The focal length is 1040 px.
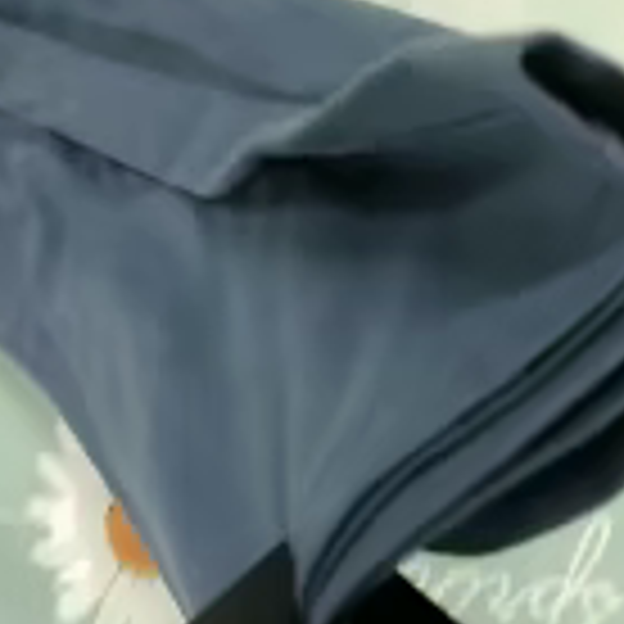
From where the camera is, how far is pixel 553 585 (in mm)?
373

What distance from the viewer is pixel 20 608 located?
18.38 inches

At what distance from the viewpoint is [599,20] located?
0.358 meters

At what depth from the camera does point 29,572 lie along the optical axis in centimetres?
46.4

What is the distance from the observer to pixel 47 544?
0.460 m

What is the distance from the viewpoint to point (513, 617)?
378 mm

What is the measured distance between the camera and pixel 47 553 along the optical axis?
460 mm

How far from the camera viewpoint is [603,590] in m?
0.367
